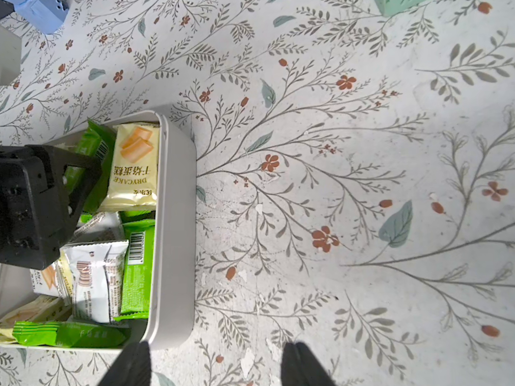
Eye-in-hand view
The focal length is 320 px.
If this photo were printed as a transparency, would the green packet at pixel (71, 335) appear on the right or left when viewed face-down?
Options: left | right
right
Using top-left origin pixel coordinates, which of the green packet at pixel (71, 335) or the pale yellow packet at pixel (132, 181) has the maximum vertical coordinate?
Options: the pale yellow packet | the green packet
the green packet
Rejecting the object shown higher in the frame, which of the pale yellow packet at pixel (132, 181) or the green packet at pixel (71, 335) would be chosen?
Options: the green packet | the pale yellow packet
the green packet
